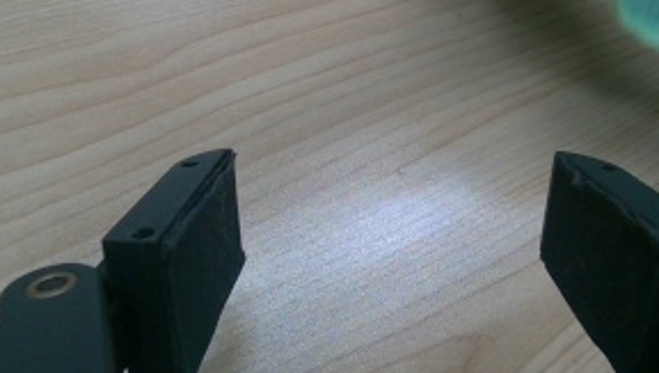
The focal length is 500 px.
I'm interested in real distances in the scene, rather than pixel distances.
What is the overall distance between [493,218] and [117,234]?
0.11m

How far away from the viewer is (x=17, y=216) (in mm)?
133

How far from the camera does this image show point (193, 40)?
173 millimetres

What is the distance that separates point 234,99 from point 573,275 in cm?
11.3

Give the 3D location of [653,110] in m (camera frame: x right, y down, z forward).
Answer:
(0.128, -0.030, 0.188)

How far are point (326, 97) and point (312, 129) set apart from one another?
0.01m

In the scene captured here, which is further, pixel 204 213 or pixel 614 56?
pixel 614 56

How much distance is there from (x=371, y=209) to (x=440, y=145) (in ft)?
0.12

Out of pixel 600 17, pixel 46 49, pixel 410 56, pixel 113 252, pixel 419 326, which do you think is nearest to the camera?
pixel 113 252

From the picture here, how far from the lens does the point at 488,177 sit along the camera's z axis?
160mm

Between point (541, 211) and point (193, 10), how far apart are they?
0.454ft

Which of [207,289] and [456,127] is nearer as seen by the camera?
[207,289]

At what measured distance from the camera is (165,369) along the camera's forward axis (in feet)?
0.25

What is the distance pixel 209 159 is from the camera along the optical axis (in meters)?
0.10

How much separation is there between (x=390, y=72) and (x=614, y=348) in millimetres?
123

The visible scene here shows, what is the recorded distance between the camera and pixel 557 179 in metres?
0.10

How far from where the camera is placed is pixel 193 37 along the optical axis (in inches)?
6.84

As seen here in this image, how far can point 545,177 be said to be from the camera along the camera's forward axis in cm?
16.3

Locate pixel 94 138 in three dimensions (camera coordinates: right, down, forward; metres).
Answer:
(-0.067, -0.014, 0.148)

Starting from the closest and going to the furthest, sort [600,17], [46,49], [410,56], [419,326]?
[419,326]
[46,49]
[410,56]
[600,17]

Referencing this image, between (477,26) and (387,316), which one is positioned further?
(477,26)

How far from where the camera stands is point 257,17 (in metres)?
0.18

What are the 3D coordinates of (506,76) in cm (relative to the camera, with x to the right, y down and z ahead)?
(6.8, -4.2, 18.6)
